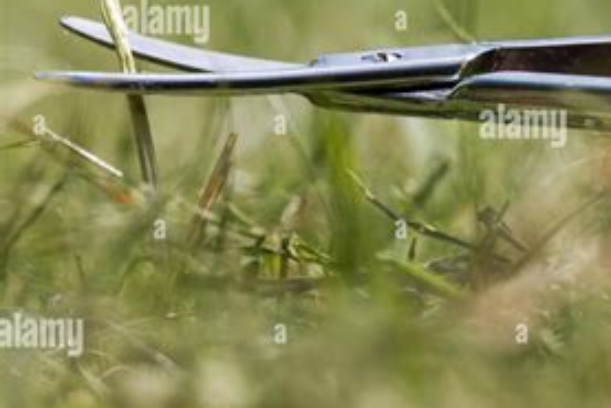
**What's the overall length of the metal scissor blade seen at [270, 78]? (in m) Format: JSON**
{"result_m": 0.040}

**Estimate how far the metal scissor blade seen at [270, 78] lies from the scissors seen at [473, 80] in the physical scene. (in m) Format: JSON**
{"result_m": 0.021}

